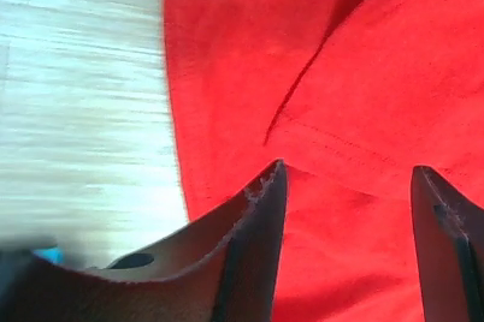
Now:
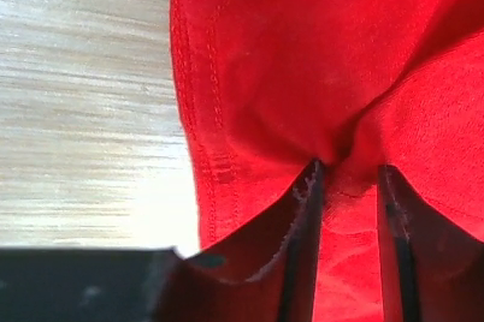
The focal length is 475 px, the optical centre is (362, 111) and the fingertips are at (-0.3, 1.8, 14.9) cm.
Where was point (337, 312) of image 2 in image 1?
[313, 273]
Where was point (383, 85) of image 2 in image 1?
[311, 50]
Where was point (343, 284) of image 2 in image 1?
[321, 244]
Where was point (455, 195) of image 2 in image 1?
[386, 146]
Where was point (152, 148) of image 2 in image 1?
[153, 105]
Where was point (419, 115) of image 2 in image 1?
[343, 76]
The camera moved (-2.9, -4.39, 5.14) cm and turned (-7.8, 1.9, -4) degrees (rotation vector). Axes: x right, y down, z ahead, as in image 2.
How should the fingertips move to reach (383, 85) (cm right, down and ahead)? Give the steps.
In image 1: (311, 50)
Lens distortion: small
With the camera's turn undone = (311, 50) rotated by (7.8, -1.9, 4) degrees = (300, -22)
Disparity in y = -22 - 85 = -107 px
Pixels from centre = -22 - 111 = -133 px
Depth = (focal length · move down - pixels from centre · move ahead) / disparity = (475 · (-4.39) - (-133) · 5.14) / (-107) = (-2085.25 - (-683.62)) / (-107) = -1401.63 / (-107) = 13.1 cm
Right of the camera = (x - centre x) · depth / focal length = (383 - 362) · 13.1 / 475 = 0.6 cm
Down from the camera = (y - centre y) · depth / focal length = (85 - 111) · 13.1 / 475 = -0.7 cm
Offset = (right, down, depth) - fingertips = (0.6, -0.7, 13.1) - (-0.3, 1.8, 14.9) = (0.9, -2.5, -1.8) cm
Between the fingers? no
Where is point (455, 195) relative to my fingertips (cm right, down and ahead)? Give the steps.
In image 1: (386, 146)
Lens distortion: small
With the camera's turn undone = (386, 146) rotated by (7.8, -1.9, 4) degrees = (370, 82)
Disparity in y = 82 - 195 = -113 px
Pixels from centre = 82 - 111 = -29 px
Depth = (focal length · move down - pixels from centre · move ahead) / disparity = (475 · (-4.39) - (-29) · 5.14) / (-113) = (-2085.25 - (-149.06)) / (-113) = -1936.19 / (-113) = 17.1 cm
Right of the camera = (x - centre x) · depth / focal length = (455 - 362) · 17.1 / 475 = 3.3 cm
Down from the camera = (y - centre y) · depth / focal length = (195 - 111) · 17.1 / 475 = 3.0 cm
Offset = (right, down, depth) - fingertips = (3.3, 3.0, 17.1) - (-0.3, 1.8, 14.9) = (3.6, 1.2, 2.2) cm
Between the fingers? no
